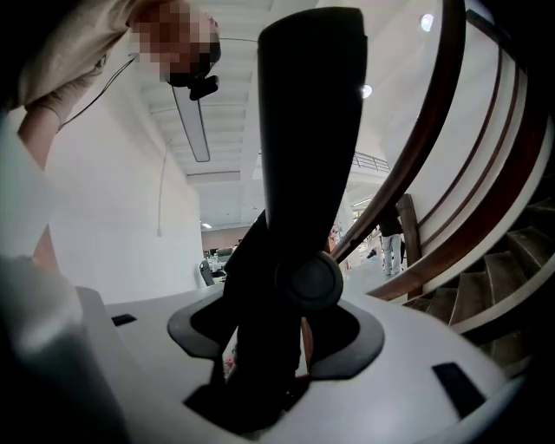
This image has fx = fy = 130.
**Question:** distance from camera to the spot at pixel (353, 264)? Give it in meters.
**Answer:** About 3.02 meters

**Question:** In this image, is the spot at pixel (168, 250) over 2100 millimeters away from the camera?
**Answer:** Nope

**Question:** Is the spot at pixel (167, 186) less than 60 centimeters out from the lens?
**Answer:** Nope

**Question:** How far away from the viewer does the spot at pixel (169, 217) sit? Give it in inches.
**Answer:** About 62 inches

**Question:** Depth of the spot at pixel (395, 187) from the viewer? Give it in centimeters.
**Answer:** About 23 centimeters

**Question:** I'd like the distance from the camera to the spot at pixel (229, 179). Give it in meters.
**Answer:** About 2.62 meters

